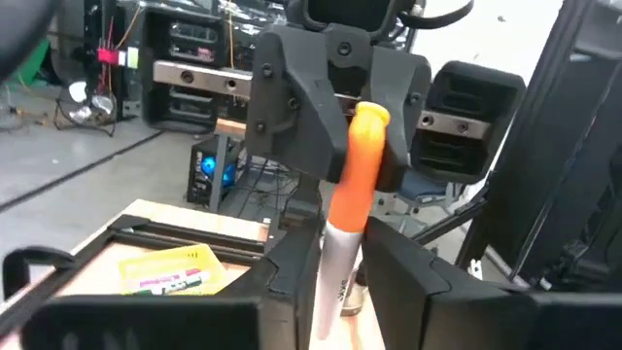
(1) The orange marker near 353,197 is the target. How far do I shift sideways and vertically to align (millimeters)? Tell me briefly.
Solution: You'd go 2 mm right and 18 mm up.
